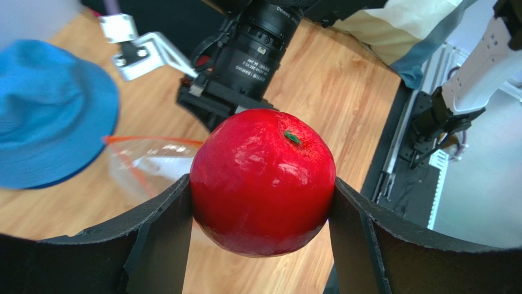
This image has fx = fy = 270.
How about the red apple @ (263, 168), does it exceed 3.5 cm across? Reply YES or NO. YES
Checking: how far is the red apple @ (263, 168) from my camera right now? 11.0 cm
